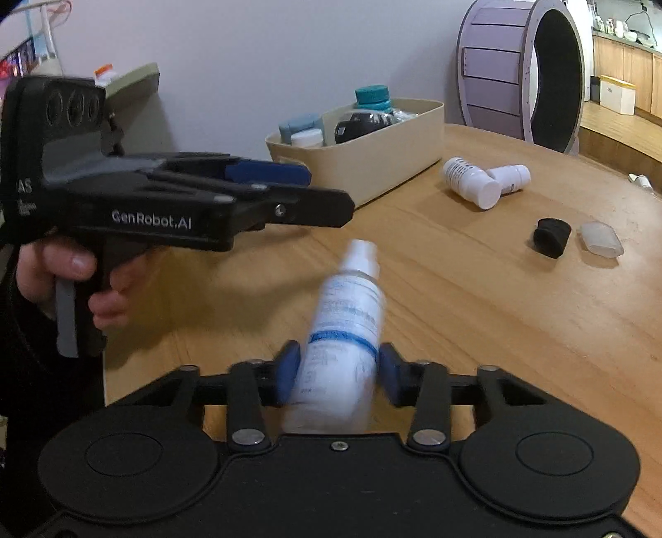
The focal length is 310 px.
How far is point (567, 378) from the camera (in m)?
0.131
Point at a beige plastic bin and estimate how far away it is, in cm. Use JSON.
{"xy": [368, 165], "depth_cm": 27.0}
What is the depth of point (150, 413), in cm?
5.7
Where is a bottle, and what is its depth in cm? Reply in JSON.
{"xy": [332, 393], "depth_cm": 10.7}
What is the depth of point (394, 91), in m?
0.934
